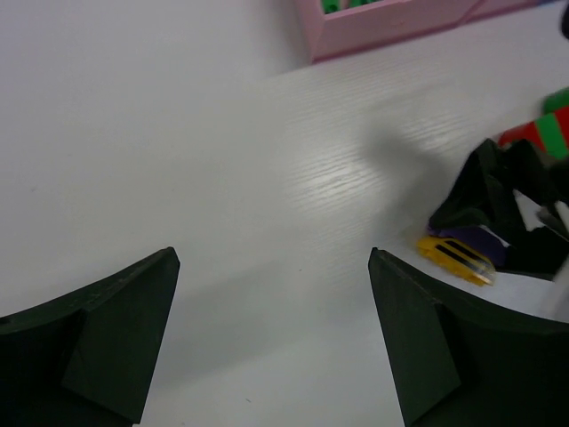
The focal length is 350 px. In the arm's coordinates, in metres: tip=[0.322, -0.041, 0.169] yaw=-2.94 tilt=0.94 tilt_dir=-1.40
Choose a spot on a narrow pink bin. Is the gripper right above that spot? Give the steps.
Narrow pink bin: pixel (386, 21)
Going straight down, the gripper lands at: (270, 246)
Error right in the image ≈ 0.091 m
Error up in the image ≈ 0.177 m
Image right, in the arm's axes = (cos(yaw), sin(yaw)) = (cos(-2.94), sin(-2.94)) = (-0.980, -0.200)
Image up, in the arm's axes = (-sin(yaw), cos(yaw)) = (0.200, -0.980)
Move = error right * image right + error up * image up = 0.091 * (-0.980, -0.200) + 0.177 * (0.200, -0.980) = (-0.054, -0.192) m
Goal = tip + move = (0.322, -0.041) + (-0.054, -0.192) = (0.268, -0.233) m
Length of the move = sqrt((-0.054)^2 + (-0.192)^2) = 0.199 m
Lined up (within 0.02 m)? 0.199 >= 0.02, so no
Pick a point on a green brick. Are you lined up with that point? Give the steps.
Green brick: pixel (548, 126)
Going straight down, the gripper lands at: (270, 246)
Error right in the image ≈ 0.240 m
Error up in the image ≈ 0.102 m
Image right, in the arm's axes = (cos(yaw), sin(yaw)) = (cos(-2.94), sin(-2.94)) = (-0.980, -0.200)
Image up, in the arm's axes = (-sin(yaw), cos(yaw)) = (0.200, -0.980)
Move = error right * image right + error up * image up = 0.240 * (-0.980, -0.200) + 0.102 * (0.200, -0.980) = (-0.215, -0.148) m
Goal = tip + move = (0.322, -0.041) + (-0.215, -0.148) = (0.107, -0.189) m
Length of the move = sqrt((-0.215)^2 + (-0.148)^2) = 0.261 m
Lined up (within 0.02 m)? 0.261 >= 0.02, so no
